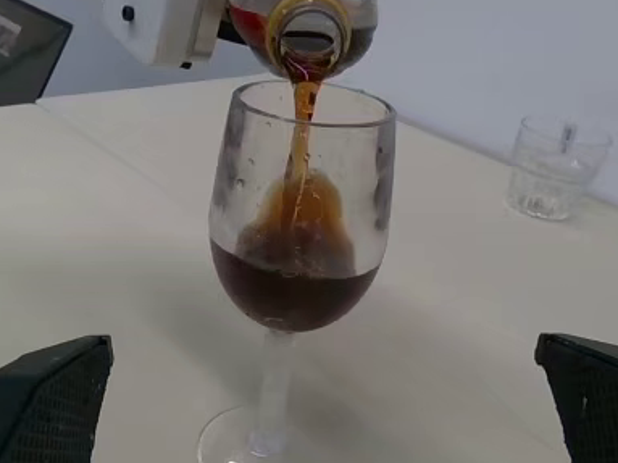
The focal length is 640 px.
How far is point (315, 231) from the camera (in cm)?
23.7
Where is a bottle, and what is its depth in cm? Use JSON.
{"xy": [299, 0], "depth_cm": 23.2}
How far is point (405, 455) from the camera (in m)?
0.33
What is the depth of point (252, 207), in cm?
23.5
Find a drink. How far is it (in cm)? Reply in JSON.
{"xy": [286, 299], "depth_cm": 24.9}
